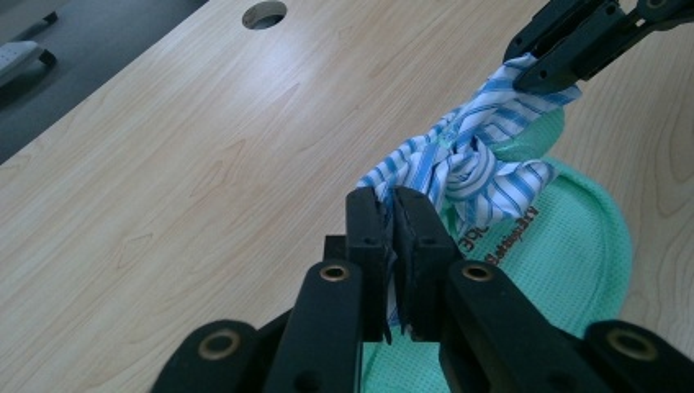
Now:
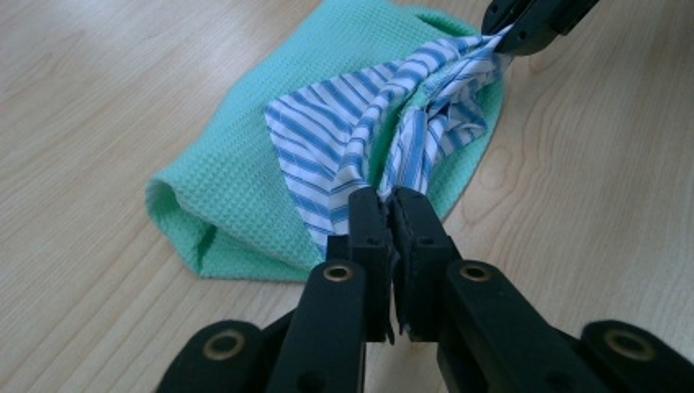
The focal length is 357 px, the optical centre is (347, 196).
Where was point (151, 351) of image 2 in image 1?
out of view
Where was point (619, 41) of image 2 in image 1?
out of view
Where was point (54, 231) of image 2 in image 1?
hidden
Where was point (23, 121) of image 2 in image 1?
[209, 227]
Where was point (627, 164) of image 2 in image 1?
out of view
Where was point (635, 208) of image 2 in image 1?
out of view
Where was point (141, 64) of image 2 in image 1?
[299, 178]
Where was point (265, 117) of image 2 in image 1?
hidden
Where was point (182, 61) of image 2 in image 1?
[335, 178]
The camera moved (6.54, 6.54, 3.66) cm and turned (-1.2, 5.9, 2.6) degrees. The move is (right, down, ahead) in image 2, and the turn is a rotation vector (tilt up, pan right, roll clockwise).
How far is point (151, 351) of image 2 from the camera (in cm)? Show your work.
Same point in image 1: out of view, so can't triangulate
Estimated depth ≈ 13.9 cm
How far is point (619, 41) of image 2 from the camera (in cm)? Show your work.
Same point in image 1: out of view, so can't triangulate
Estimated depth ≈ 19.3 cm
